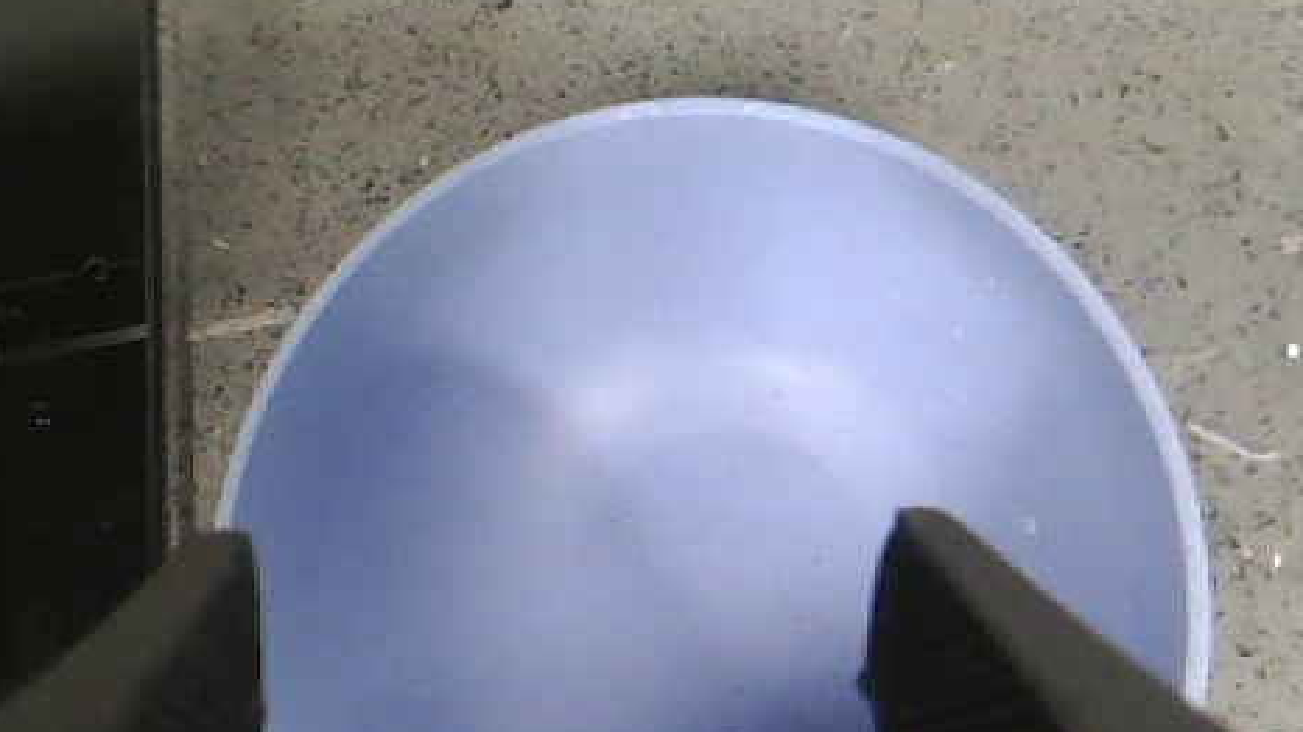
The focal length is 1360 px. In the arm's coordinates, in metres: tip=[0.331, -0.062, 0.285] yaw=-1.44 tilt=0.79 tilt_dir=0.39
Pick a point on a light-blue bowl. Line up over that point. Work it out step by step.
Light-blue bowl: at (585, 445)
Spot straight below the gripper: (797, 721)
Error right in the image ≈ -0.038 m
Error up in the image ≈ 0.055 m
Image right, in the arm's axes = (cos(yaw), sin(yaw)) = (cos(-1.44), sin(-1.44)) = (0.130, -0.991)
Image up, in the arm's axes = (-sin(yaw), cos(yaw)) = (0.991, 0.130)
Move = error right × image right + error up × image up = -0.038 × (0.130, -0.991) + 0.055 × (0.991, 0.130) = (0.050, 0.045) m
New position = tip + move = (0.331, -0.062) + (0.050, 0.045) = (0.381, -0.017) m
Distance to move = √(0.050² + 0.045²) = 0.067 m
Lined up before the move (within 0.02 m)? 0.067 ≥ 0.02, so no
